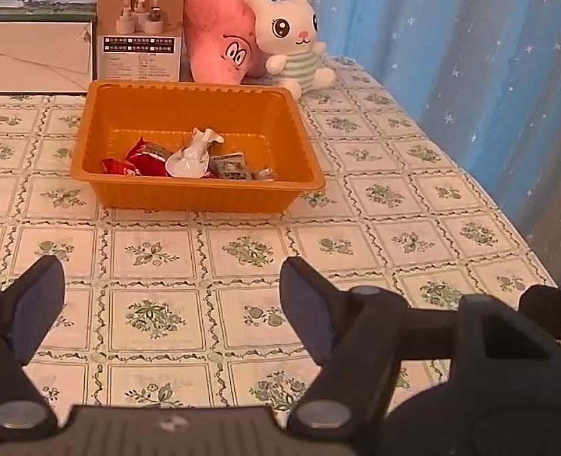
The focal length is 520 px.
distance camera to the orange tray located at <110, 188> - 535 mm
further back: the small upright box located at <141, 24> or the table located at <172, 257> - the small upright box
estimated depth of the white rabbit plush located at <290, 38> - 779 mm
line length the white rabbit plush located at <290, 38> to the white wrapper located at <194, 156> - 292 mm
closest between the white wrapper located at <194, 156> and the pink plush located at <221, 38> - the white wrapper
